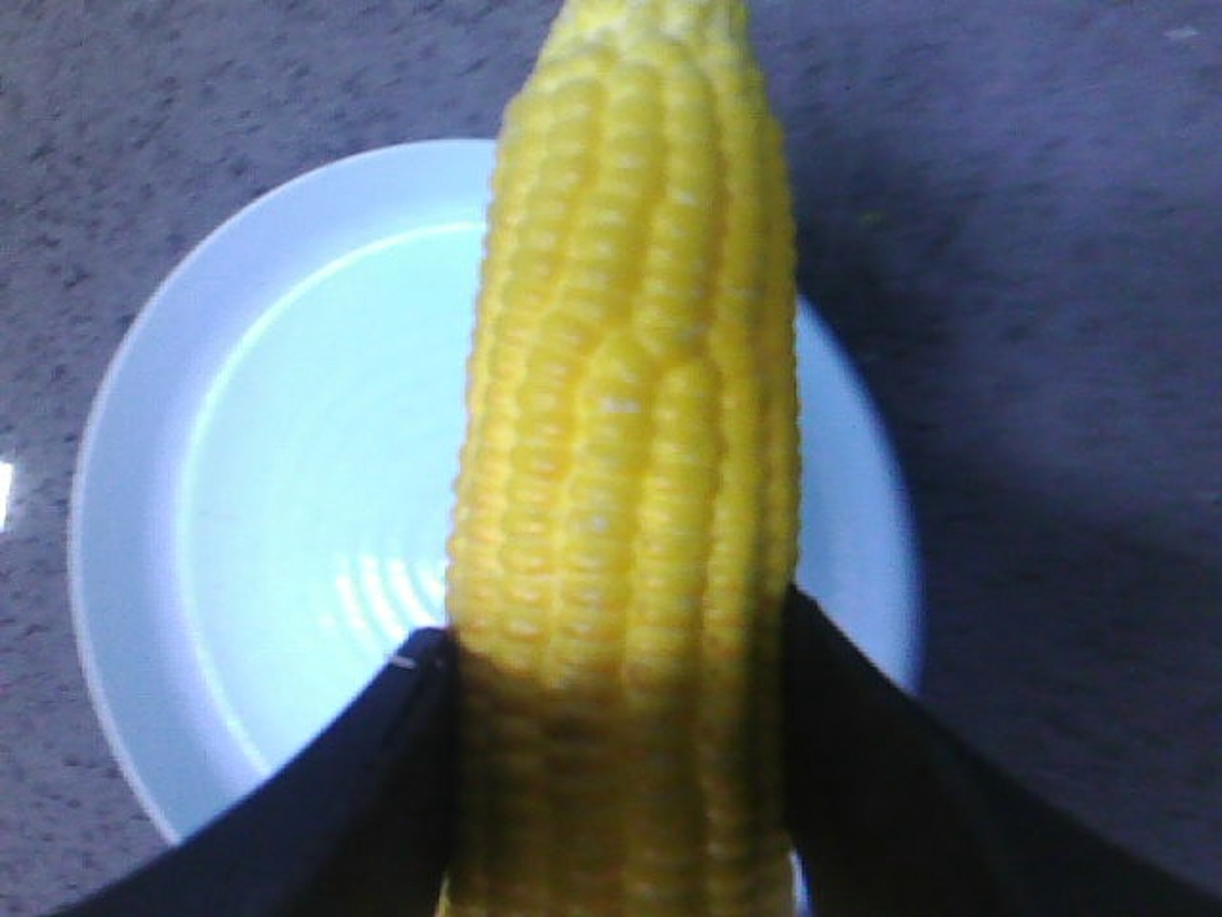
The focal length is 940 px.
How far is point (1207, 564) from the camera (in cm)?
19.2
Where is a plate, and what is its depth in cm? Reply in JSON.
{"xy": [270, 453], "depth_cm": 22.6}
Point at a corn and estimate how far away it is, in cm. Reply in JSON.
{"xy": [625, 514], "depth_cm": 9.7}
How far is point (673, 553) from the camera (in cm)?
9.6
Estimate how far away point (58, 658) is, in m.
0.23
